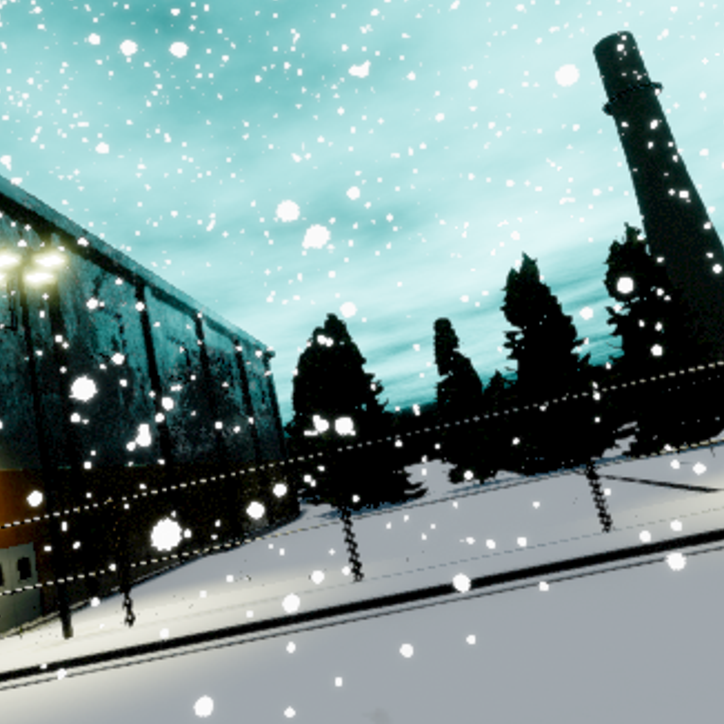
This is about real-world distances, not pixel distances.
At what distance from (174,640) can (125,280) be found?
88.4 feet

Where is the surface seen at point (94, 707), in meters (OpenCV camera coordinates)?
(-4.26, 5.40, 11.25)

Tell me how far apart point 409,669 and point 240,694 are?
2.48 meters

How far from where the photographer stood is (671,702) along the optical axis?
6989 mm

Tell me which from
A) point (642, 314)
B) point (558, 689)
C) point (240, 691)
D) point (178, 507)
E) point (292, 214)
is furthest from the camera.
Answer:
point (642, 314)

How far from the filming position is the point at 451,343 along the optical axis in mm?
48694

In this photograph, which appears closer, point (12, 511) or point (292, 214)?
point (292, 214)

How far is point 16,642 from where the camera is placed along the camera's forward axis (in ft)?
61.0

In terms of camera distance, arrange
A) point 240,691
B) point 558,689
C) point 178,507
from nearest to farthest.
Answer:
point 558,689 < point 240,691 < point 178,507

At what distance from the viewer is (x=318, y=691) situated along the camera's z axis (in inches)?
378

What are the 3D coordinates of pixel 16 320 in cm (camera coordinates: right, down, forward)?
(-1319, -158, 2603)

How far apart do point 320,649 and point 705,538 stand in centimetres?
727

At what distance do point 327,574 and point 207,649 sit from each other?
557cm

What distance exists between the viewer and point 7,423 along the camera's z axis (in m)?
24.1

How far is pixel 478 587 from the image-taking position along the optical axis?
13.9 metres

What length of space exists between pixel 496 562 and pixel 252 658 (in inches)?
216

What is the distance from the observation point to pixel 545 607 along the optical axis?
1168 cm

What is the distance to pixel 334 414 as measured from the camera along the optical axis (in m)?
55.0

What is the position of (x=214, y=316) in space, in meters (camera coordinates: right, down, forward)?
(-10.89, -3.36, 50.67)

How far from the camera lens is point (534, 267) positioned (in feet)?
156

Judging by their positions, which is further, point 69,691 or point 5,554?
point 5,554

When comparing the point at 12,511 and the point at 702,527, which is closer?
the point at 702,527

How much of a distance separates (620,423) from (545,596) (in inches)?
1355
